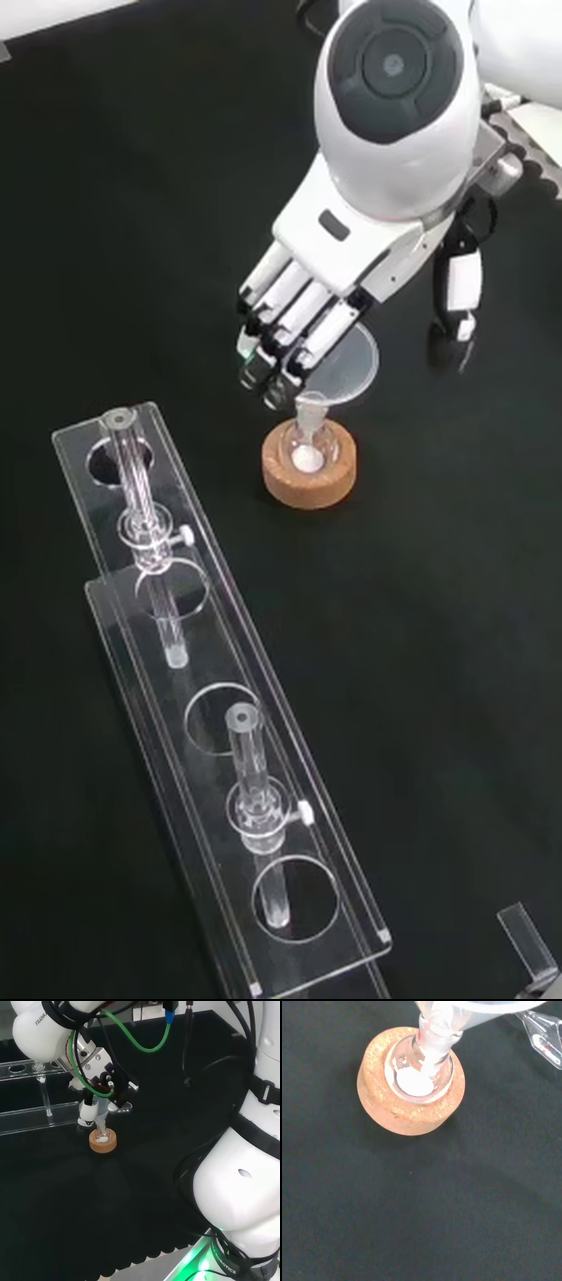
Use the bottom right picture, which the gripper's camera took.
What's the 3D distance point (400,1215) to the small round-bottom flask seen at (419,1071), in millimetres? Roughly 102 mm.
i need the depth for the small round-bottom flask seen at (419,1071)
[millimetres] It's about 242 mm away.
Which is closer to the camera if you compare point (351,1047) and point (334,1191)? The nearer one is point (334,1191).
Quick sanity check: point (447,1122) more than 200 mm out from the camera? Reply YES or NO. YES
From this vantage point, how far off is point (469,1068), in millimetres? Approximately 317 mm.
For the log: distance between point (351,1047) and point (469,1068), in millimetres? I get 104 mm.
